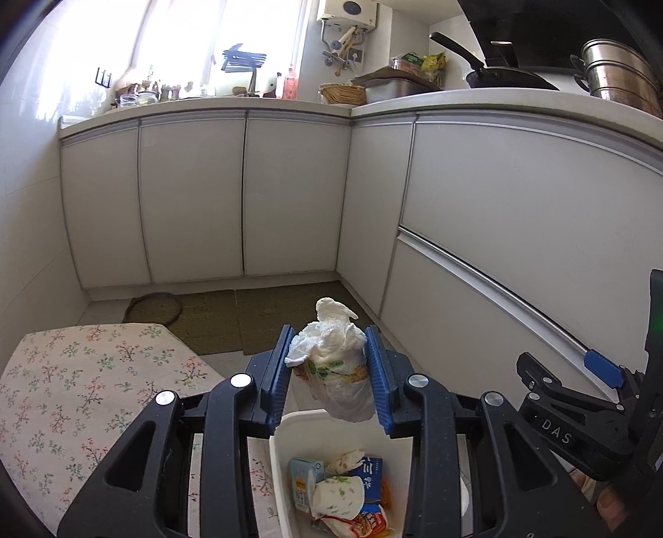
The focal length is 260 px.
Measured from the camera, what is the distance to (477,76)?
0.470 metres

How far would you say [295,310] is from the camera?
0.963m

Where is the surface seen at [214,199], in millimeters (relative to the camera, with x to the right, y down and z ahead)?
(-415, -253, 819)

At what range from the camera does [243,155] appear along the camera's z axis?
2.592 ft

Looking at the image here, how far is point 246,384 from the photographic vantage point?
7.3 centimetres

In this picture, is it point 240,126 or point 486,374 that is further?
point 240,126

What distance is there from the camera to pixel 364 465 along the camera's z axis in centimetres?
36.8

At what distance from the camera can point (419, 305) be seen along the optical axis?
629 millimetres

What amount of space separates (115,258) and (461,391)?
1.221 meters

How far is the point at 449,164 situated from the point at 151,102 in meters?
1.330

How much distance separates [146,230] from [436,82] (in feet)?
4.920

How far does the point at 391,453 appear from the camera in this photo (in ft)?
1.209

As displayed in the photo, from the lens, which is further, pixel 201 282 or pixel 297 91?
pixel 297 91

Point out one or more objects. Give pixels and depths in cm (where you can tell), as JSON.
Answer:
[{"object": "white trash bin", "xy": [276, 468], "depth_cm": 22.7}, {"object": "floral cloth", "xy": [83, 389]}]

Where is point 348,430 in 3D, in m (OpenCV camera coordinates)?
(0.027, 0.246, 0.339)

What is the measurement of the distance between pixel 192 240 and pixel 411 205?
0.760m

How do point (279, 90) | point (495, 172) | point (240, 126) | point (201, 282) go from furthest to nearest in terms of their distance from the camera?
point (279, 90)
point (201, 282)
point (240, 126)
point (495, 172)

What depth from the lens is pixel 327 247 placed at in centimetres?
107.7
